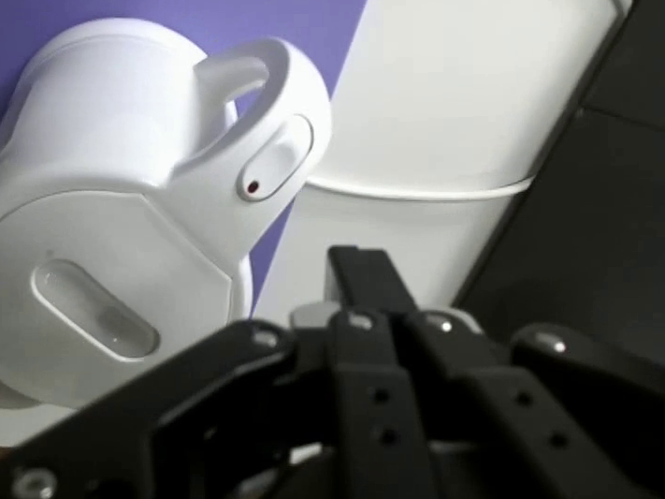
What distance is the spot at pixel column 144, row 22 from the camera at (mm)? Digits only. 373
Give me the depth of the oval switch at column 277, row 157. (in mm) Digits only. 253
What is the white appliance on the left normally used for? boiling water
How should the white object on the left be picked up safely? Grip it firmly by its handle and keep it upright.
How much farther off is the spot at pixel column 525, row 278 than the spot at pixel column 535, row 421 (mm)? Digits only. 430
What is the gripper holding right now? nothing
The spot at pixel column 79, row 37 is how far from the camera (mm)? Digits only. 352
